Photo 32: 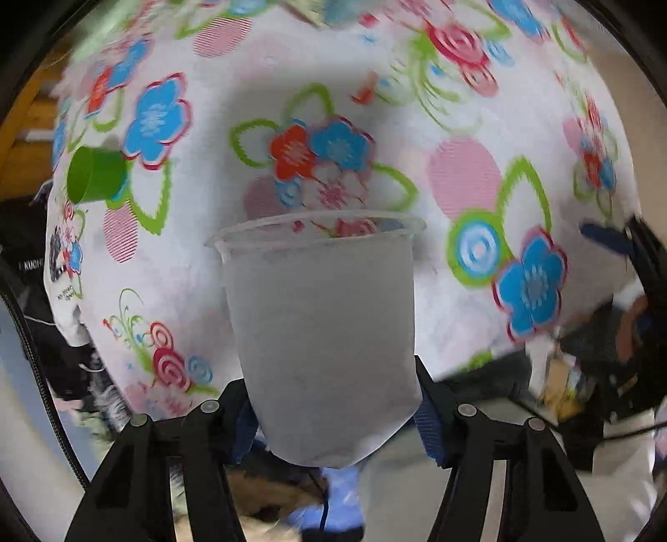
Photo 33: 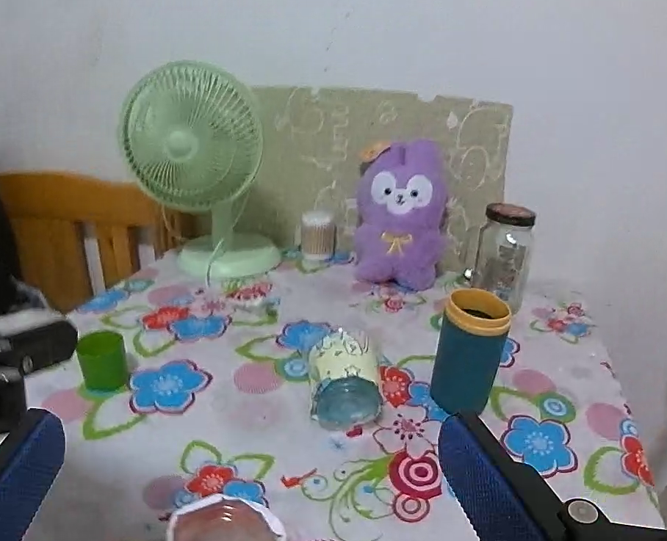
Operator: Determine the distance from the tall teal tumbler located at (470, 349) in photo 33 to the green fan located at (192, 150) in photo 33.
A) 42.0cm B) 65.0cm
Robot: A) 42.0cm
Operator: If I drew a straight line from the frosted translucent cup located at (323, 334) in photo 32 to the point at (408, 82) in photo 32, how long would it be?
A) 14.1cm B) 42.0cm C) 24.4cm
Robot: A) 14.1cm
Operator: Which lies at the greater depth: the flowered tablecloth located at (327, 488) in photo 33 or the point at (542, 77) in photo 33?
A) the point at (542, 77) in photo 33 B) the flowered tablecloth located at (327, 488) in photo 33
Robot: A) the point at (542, 77) in photo 33
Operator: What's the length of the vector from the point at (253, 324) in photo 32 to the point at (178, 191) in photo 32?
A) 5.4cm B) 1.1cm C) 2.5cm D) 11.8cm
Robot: D) 11.8cm
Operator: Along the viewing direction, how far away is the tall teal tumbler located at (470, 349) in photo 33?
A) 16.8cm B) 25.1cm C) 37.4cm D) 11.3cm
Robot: C) 37.4cm
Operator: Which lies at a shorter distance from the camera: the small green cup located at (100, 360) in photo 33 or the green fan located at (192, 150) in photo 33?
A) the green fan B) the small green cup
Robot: B) the small green cup
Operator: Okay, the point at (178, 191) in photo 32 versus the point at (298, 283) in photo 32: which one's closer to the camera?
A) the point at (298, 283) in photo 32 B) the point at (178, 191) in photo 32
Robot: A) the point at (298, 283) in photo 32
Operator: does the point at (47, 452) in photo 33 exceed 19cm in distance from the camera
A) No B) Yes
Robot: A) No
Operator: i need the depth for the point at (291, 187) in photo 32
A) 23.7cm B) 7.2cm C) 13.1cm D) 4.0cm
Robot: C) 13.1cm
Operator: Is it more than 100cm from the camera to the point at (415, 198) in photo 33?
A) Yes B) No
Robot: B) No
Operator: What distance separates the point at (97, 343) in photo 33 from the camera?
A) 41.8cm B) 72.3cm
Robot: A) 41.8cm
